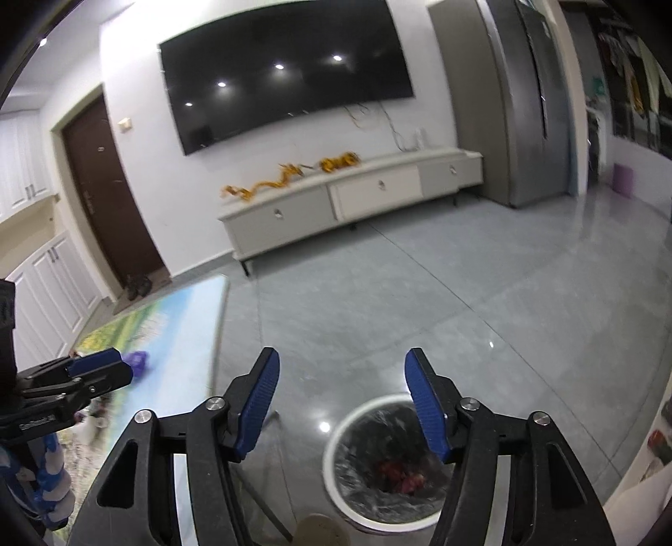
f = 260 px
Q1. depth from camera for the surface at (x=450, y=146)
I need it in centimeters.
A1. 173.3 cm

Q2. Distance of the surface at (x=308, y=320) from camera < 200 cm? Write 1 for yes and 0 for no.
A2. 1

Q3. Next: the surface at (x=294, y=211) or the surface at (x=351, y=471), which is closer to the camera?
A3. the surface at (x=351, y=471)

Q4. What depth would a depth sensor at the camera report for the surface at (x=364, y=180)? I need it in centimeters.
A4. 141.6 cm

Q5. Report the depth value at the surface at (x=456, y=446). I need it in centimeters.
A5. 6.2 cm

